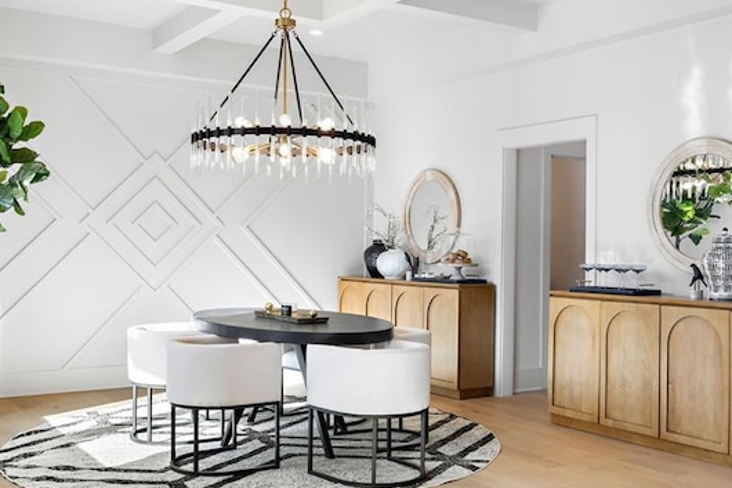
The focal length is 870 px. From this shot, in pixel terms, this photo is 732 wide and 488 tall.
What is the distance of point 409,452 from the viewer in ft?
15.6

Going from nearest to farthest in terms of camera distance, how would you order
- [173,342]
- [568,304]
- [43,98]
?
1. [173,342]
2. [568,304]
3. [43,98]

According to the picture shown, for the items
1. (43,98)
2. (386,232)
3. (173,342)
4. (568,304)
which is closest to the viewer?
(173,342)

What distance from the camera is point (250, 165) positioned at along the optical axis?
7633 millimetres

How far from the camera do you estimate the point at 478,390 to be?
659 cm

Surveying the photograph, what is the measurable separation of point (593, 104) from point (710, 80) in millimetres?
921

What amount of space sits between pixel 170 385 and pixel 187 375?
142mm

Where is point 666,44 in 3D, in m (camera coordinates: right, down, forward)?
(1.89, -1.25, 5.39)

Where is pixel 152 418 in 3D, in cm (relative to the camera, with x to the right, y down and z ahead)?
(-133, 109, 544)

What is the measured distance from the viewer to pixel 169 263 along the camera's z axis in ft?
23.4

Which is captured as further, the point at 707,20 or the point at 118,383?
the point at 118,383

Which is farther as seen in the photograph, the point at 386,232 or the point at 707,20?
the point at 386,232

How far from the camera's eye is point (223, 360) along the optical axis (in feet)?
14.2

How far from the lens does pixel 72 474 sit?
168 inches

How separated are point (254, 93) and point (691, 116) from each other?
372cm

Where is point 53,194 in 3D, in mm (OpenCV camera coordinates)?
(-2364, -375, 6627)

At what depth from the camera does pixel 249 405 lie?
4.44 m

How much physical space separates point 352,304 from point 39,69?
3.15 m

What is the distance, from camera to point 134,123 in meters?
7.00

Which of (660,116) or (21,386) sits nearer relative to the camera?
(660,116)

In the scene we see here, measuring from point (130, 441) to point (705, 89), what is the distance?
3951 millimetres

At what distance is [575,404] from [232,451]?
2.18 m

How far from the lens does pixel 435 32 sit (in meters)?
6.91
